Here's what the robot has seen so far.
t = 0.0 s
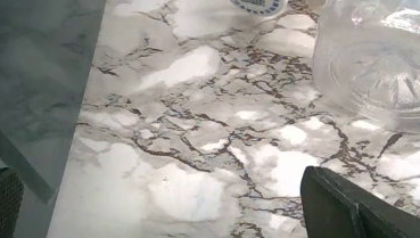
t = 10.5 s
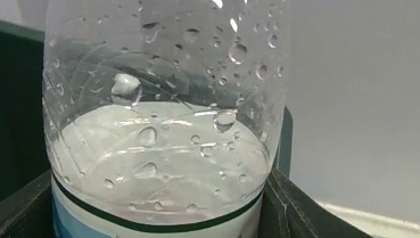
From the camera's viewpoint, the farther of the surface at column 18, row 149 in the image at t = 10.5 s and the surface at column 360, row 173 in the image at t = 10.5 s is the surface at column 360, row 173 in the image at t = 10.5 s.
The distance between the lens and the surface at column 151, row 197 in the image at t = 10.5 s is 10.8cm.
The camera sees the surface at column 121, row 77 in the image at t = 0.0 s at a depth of 23.8cm.
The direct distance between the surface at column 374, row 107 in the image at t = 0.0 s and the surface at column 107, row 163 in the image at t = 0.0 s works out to 11.5cm.
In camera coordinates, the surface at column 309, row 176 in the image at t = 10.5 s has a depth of 69.6cm.
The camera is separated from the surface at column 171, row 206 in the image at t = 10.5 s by 10.8cm.
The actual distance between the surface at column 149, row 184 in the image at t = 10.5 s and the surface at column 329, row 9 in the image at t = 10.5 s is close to 42.0cm.
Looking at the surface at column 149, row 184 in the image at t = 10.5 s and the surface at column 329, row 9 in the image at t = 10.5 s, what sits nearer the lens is the surface at column 149, row 184 in the image at t = 10.5 s.
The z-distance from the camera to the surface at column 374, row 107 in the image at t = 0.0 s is 20.4cm.
